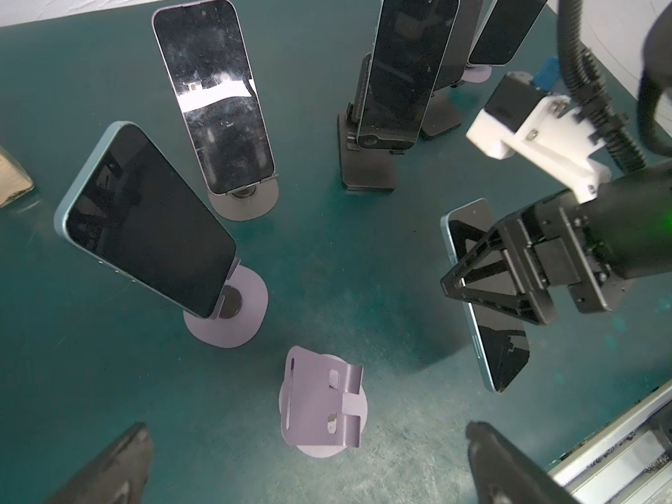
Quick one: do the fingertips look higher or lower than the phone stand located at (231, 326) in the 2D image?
lower

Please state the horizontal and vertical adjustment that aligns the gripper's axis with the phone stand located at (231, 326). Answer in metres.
left: 0.074 m, then down: 0.118 m

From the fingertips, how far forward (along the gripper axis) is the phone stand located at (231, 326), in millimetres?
207 mm

